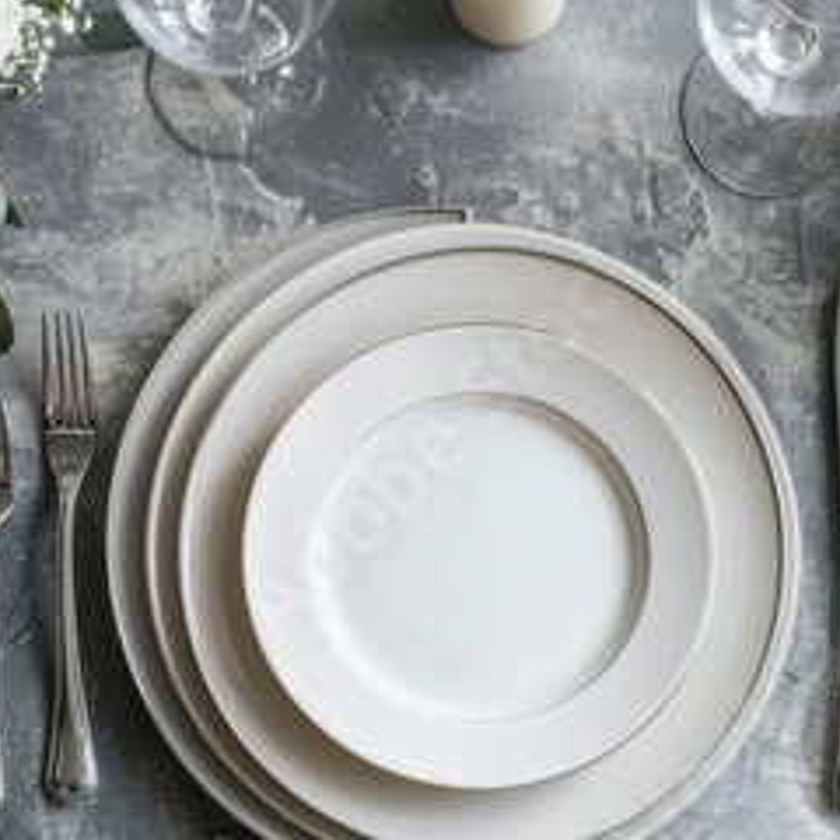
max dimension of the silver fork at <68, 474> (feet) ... 0.7
